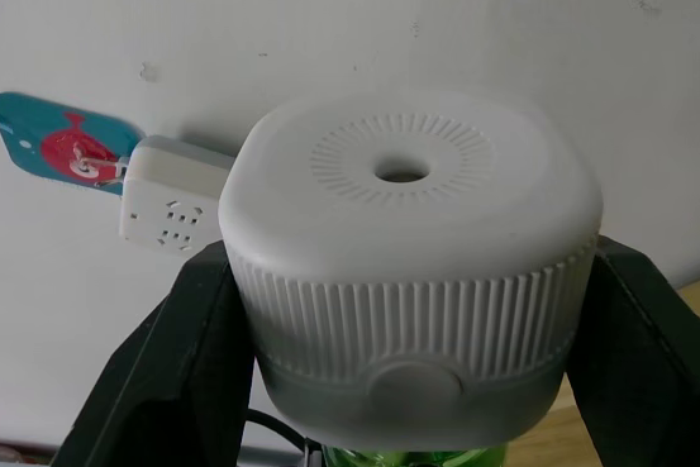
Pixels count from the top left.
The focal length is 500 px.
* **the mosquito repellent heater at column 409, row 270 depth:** 2.4 inches.
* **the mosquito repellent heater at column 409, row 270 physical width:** 2.0 inches.
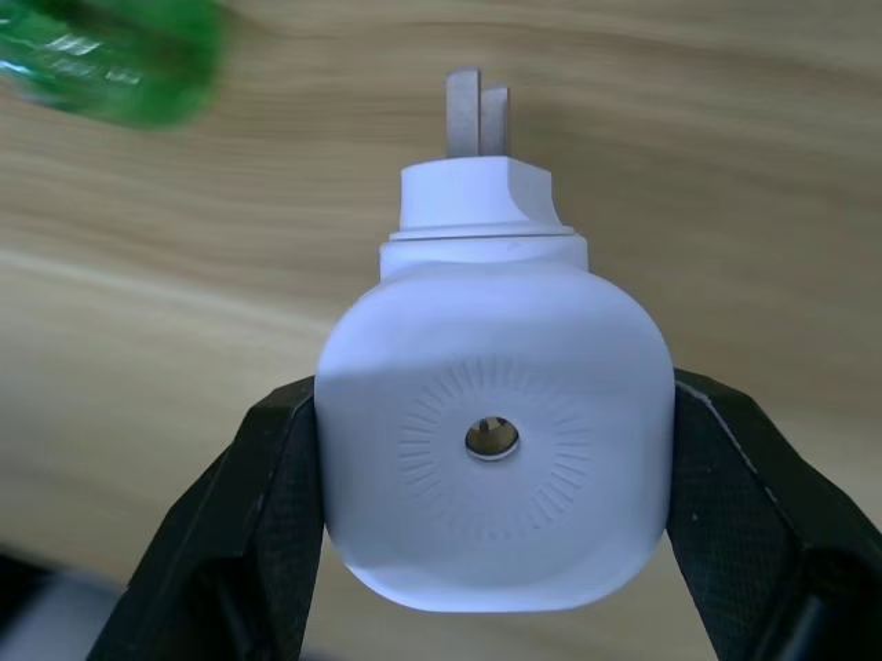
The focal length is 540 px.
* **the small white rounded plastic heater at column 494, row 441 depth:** 3.4 inches.
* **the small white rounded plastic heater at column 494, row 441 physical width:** 2.0 inches.
